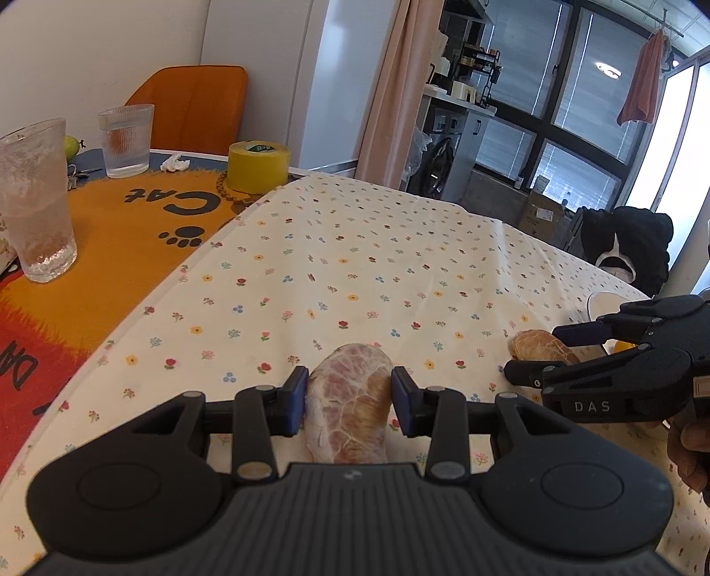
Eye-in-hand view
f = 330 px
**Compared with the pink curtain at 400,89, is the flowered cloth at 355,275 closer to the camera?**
yep

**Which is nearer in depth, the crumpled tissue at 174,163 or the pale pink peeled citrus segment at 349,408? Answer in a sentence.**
Out of the crumpled tissue at 174,163 and the pale pink peeled citrus segment at 349,408, closest to the camera is the pale pink peeled citrus segment.

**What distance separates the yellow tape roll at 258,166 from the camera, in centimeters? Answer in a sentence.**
The distance from the camera to the yellow tape roll at 258,166 is 36.1cm.

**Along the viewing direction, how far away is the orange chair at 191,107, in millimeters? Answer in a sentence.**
Along the camera's viewing axis, the orange chair at 191,107 is 793mm out.

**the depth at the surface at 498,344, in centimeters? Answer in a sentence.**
The distance from the camera to the surface at 498,344 is 24.5cm.

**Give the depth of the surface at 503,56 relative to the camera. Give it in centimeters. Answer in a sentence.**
The range from the camera to the surface at 503,56 is 200.7cm.

